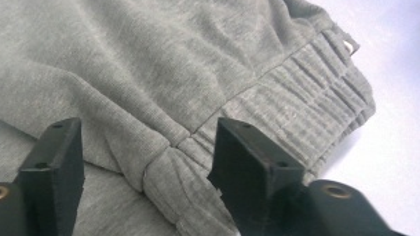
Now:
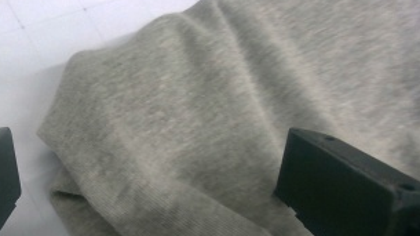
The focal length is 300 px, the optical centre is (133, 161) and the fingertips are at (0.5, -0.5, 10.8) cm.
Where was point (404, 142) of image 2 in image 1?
[198, 12]
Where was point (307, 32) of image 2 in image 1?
out of view
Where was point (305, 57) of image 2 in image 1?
out of view
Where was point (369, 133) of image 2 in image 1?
[171, 10]
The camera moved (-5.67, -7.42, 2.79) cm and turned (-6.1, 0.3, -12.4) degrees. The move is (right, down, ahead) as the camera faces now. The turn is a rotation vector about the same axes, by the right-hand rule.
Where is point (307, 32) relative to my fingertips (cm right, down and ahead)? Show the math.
Same point in image 1: out of view, so can't triangulate
Depth by eye ≈ 12.0 cm
Right of the camera = (x − centre x) × depth ÷ focal length = (307 − 133) × 12.0 ÷ 300 = 7.0 cm
Down from the camera = (y − centre y) × depth ÷ focal length = (32 − 161) × 12.0 ÷ 300 = -5.2 cm
Offset = (right, down, depth) − fingertips = (7.0, -5.2, 12.0) − (0.5, -0.5, 10.8) = (6.5, -4.7, 1.2) cm
Between the fingers? no
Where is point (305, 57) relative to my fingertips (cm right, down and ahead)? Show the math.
Same point in image 1: out of view, so can't triangulate
Depth by eye ≈ 11.7 cm
Right of the camera = (x − centre x) × depth ÷ focal length = (305 − 133) × 11.7 ÷ 300 = 6.7 cm
Down from the camera = (y − centre y) × depth ÷ focal length = (57 − 161) × 11.7 ÷ 300 = -4.1 cm
Offset = (right, down, depth) − fingertips = (6.7, -4.1, 11.7) − (0.5, -0.5, 10.8) = (6.2, -3.6, 0.9) cm
Between the fingers? no
